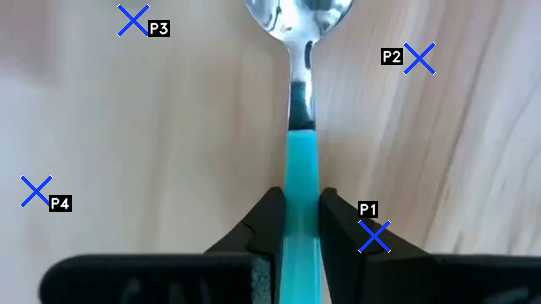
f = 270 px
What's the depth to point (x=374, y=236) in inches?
2.6
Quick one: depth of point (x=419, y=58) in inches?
4.2
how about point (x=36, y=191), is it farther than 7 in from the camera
no
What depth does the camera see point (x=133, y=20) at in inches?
3.8
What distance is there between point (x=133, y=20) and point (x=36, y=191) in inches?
3.1
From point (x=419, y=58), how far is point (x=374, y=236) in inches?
3.1
